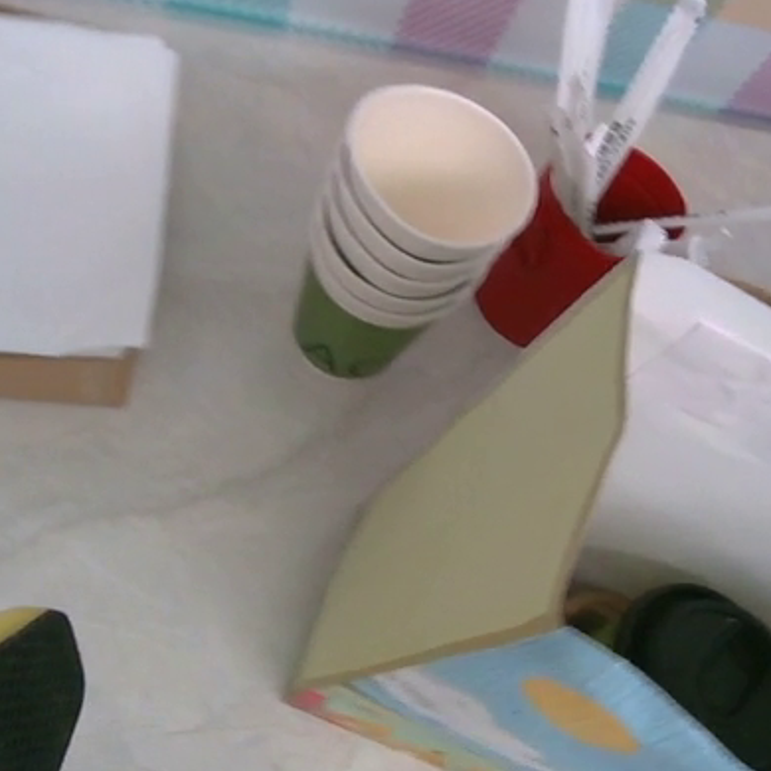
> When the lid at 706,669 is dragged toward the photo's centre, which side of it leads, right or left? Answer in JSON.
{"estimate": "left"}
> Suppose a toy car drives from the lid at 706,669 straight to the photo's left side. Does it have to cross the middle of the photo? Answer in JSON.
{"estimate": "yes"}
